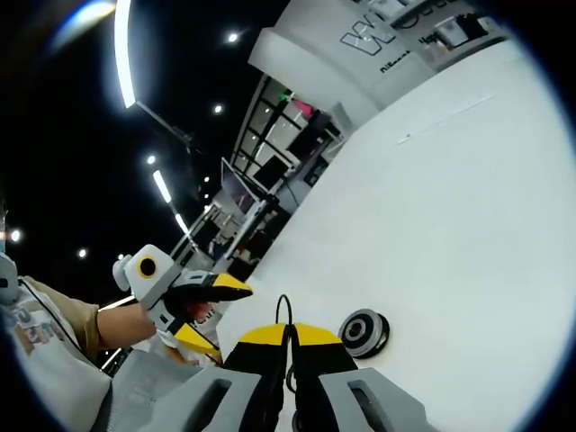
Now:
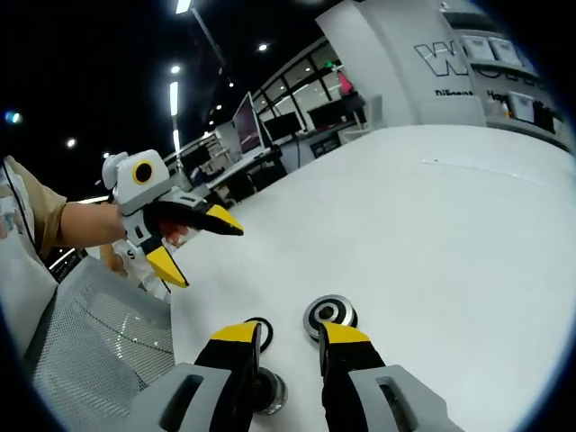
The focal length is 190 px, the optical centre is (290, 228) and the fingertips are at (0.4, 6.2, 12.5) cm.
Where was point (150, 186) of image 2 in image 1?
[159, 277]
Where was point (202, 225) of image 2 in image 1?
[216, 297]
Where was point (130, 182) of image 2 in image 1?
[140, 279]
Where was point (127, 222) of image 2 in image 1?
[152, 314]
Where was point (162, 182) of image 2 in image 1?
[168, 270]
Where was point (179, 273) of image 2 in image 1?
[207, 341]
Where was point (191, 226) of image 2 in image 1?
[210, 300]
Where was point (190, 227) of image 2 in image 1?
[210, 301]
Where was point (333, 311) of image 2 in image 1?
[361, 327]
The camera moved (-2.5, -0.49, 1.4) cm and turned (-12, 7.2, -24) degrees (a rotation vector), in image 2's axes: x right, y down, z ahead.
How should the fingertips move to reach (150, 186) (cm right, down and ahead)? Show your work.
In image 1: (159, 277)
Lens distortion: too large to triangulate
Depth: about 17.7 cm
Right of the camera: about -16.5 cm
Down from the camera: about -5.0 cm
Offset = (right, down, depth) - fingertips = (-16.5, -5.0, 17.7) - (0.4, 6.2, 12.5) = (-16.9, -11.2, 5.2) cm
Would the fingertips close on that exact spot? no
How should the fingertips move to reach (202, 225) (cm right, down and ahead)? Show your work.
In image 1: (216, 297)
Lens distortion: too large to triangulate
Depth: about 20.2 cm
Right of the camera: about -10.1 cm
Down from the camera: about -0.4 cm
Offset = (right, down, depth) - fingertips = (-10.1, -0.4, 20.2) - (0.4, 6.2, 12.5) = (-10.5, -6.6, 7.7) cm
Would the fingertips close on that exact spot? no
